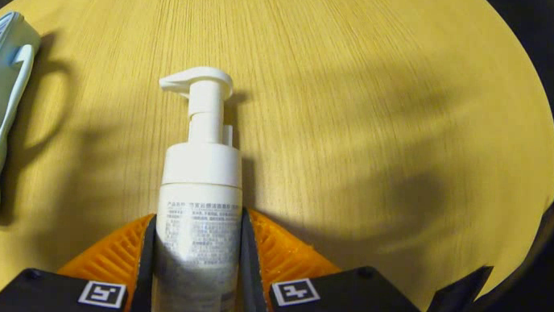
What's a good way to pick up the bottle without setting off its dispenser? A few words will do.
Grip the body, avoid the top
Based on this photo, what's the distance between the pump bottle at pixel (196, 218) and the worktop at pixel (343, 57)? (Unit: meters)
approx. 0.180 m
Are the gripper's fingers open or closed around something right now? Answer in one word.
Closed
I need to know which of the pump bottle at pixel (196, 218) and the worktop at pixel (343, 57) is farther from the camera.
the worktop
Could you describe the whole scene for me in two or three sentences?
A gripper with orange and black fingers, each carrying a black-and-white square marker, is around a white pump bottle with small printed text on it. Beneath it is a light wood-grain table with a curved edge, with soft shadows across it. Part of a pale blue-green object pokes in at the left edge.
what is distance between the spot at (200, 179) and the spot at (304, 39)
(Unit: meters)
approx. 0.169 m
